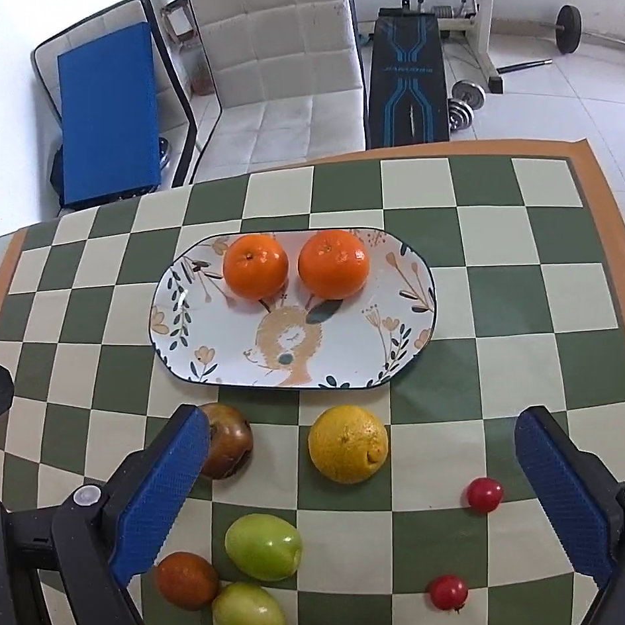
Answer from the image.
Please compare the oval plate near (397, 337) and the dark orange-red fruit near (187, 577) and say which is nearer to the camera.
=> dark orange-red fruit
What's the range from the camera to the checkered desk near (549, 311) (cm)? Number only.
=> 37.2
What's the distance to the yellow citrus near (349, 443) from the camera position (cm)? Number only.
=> 28.1
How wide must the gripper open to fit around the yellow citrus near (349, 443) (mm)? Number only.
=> 61
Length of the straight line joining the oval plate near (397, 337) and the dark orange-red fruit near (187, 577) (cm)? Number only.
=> 28.0
